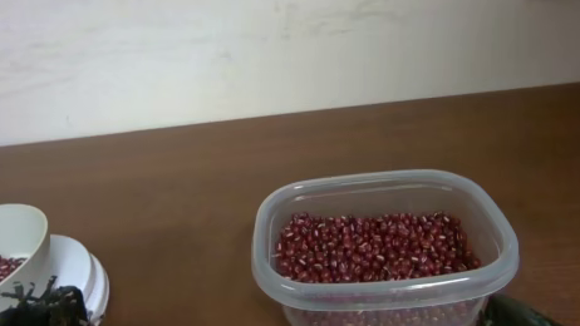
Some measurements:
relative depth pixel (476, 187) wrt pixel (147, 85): -315 millimeters
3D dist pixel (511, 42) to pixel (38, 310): 651 millimeters
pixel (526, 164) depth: 439 millimeters
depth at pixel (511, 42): 578 millimeters
